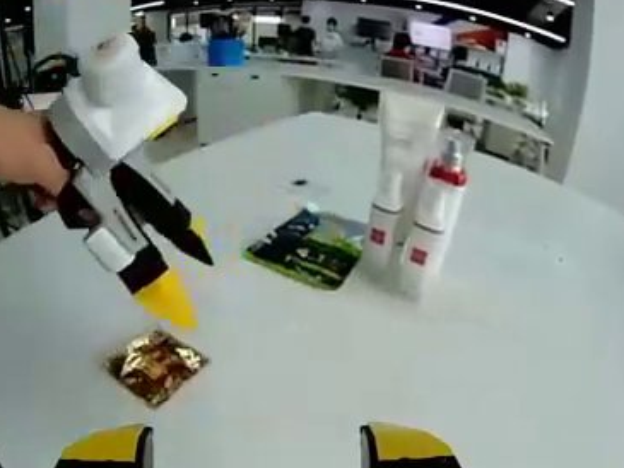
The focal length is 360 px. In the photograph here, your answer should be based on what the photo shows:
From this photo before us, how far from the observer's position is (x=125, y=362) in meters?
0.24

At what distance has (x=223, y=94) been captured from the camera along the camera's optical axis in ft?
9.02

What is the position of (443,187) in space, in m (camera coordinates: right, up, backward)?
(0.123, 0.045, -0.321)

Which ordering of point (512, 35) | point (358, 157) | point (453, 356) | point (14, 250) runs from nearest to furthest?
1. point (453, 356)
2. point (14, 250)
3. point (358, 157)
4. point (512, 35)

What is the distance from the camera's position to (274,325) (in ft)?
1.00

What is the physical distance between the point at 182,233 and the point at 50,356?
0.16 m

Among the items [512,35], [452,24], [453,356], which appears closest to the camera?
[453,356]

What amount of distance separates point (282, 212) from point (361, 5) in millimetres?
5683

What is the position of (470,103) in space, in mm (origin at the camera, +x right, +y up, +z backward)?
(1346, 1098, -2676)

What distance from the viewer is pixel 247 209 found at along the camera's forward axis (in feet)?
1.61

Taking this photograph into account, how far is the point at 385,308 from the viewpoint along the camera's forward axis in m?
0.34

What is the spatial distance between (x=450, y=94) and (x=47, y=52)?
4.64 meters

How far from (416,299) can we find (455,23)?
19.188 feet

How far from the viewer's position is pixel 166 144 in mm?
3032

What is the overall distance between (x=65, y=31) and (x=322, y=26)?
144.66 inches

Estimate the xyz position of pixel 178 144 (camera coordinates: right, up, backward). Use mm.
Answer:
(-1178, 838, -3055)

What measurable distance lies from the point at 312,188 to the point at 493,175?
509mm

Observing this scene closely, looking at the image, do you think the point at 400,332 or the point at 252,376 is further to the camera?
the point at 400,332

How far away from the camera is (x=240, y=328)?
29.7 centimetres

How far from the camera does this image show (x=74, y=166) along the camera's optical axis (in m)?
0.20

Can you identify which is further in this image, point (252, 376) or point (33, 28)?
point (33, 28)

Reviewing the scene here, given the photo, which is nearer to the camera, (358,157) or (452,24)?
(358,157)

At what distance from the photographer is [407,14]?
473.3 cm
